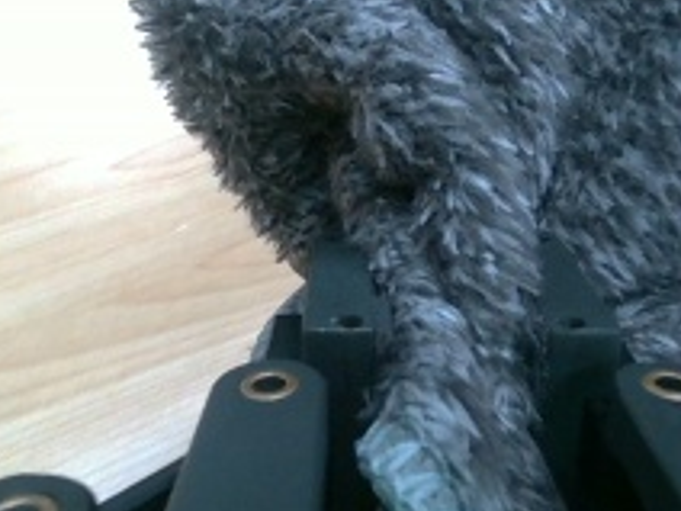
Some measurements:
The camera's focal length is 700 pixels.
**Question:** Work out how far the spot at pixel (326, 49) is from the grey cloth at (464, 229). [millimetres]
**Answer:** ~34 millimetres

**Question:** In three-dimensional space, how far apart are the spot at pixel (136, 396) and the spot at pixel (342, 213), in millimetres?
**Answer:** ~129 millimetres

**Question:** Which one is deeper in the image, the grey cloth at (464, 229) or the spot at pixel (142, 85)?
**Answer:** the spot at pixel (142, 85)

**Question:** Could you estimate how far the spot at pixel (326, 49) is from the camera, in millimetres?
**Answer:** ~103 millimetres

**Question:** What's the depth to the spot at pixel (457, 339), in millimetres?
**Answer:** ~86 millimetres

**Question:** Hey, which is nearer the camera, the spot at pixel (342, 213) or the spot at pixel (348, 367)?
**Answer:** the spot at pixel (348, 367)

